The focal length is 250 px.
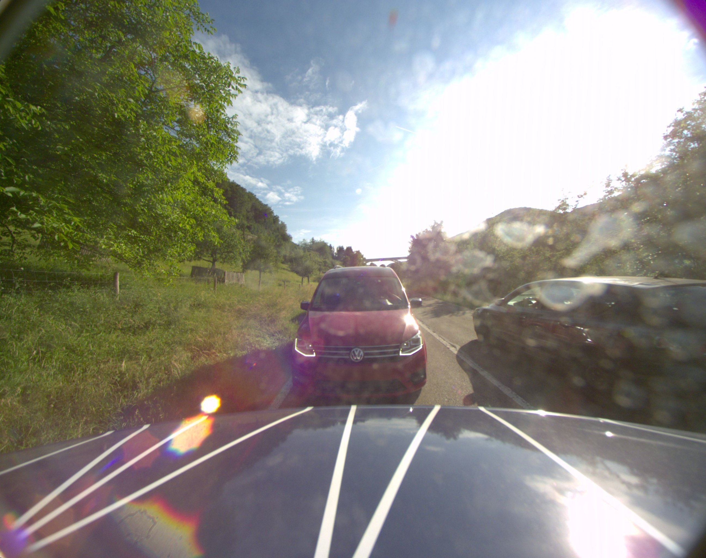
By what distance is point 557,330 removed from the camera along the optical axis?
3298mm

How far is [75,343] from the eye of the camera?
4.30m

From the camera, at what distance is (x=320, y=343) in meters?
3.01

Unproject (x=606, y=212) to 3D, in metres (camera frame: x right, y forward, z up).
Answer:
(8.36, 8.20, 2.30)

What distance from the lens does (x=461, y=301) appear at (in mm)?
14781

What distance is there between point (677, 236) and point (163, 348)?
10538mm

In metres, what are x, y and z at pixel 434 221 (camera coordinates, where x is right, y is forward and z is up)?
(10.53, 32.58, 7.92)

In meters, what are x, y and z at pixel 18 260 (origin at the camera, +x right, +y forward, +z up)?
(-12.53, 9.24, 0.80)

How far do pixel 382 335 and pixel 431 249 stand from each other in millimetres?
30356

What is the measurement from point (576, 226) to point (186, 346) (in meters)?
21.4

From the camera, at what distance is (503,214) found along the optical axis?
842 inches

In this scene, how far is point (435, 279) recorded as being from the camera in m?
25.5

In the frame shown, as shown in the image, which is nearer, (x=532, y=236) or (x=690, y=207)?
(x=690, y=207)

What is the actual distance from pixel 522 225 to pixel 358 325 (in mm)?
20388

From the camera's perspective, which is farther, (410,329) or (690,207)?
(690,207)

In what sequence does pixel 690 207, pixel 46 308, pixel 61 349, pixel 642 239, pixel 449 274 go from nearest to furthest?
pixel 61 349
pixel 46 308
pixel 690 207
pixel 642 239
pixel 449 274

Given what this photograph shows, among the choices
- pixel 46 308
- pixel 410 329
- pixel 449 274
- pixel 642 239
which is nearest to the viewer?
pixel 410 329

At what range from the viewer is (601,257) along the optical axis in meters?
9.08

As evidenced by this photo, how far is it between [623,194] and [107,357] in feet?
46.1

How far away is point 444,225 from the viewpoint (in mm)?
32045

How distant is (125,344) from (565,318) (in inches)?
300

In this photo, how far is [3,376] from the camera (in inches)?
119

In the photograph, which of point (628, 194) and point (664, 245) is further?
point (628, 194)
